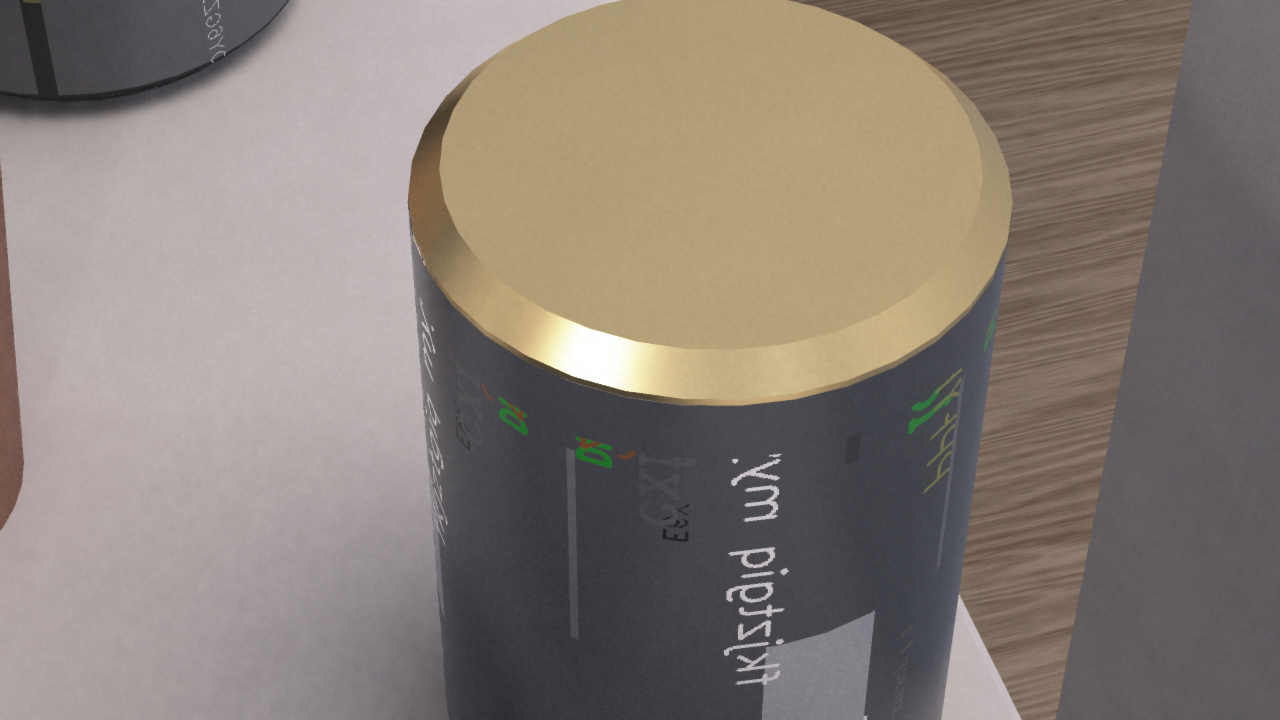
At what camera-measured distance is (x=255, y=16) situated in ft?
1.651

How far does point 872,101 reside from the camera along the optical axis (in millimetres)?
331

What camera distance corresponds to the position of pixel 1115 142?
191.6 centimetres

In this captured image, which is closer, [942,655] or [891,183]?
[891,183]

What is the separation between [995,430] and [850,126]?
55.29 inches

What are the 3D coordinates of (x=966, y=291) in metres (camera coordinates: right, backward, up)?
(0.038, -0.312, 0.008)

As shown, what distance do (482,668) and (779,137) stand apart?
0.085 m

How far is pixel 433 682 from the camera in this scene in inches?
15.96

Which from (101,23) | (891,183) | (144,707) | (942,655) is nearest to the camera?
(891,183)

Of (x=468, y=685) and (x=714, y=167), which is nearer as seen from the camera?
(x=714, y=167)

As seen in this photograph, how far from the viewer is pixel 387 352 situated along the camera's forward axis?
17.91 inches

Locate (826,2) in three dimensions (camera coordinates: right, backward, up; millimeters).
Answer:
(142, -2029, 273)

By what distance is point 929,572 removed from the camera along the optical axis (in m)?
0.344

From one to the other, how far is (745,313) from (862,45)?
0.169ft

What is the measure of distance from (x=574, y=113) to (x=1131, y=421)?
0.688 metres

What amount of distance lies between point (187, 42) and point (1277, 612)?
1.717ft

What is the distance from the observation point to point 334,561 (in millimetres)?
422

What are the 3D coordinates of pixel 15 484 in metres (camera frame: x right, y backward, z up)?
(-0.100, -0.428, -0.020)

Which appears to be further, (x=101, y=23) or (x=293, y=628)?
(x=101, y=23)

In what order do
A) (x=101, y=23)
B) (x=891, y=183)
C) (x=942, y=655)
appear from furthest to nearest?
(x=101, y=23), (x=942, y=655), (x=891, y=183)

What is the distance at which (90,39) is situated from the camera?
1.588 feet

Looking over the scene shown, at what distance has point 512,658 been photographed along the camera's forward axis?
0.350 meters
